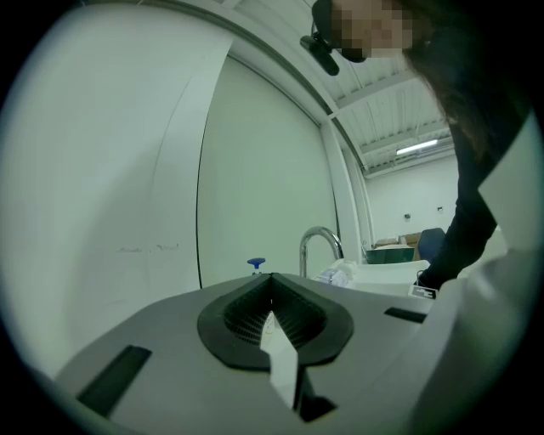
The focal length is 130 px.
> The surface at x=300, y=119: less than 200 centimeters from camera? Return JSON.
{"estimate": true}
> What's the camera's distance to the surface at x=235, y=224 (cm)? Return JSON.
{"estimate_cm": 49.8}
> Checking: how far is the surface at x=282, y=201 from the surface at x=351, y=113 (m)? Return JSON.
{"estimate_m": 2.191}
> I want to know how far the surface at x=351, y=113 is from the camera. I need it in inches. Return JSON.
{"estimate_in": 61.6}
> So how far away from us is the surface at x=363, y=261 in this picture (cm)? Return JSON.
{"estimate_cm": 146.4}
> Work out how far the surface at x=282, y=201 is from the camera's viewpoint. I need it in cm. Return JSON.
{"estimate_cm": 72.4}
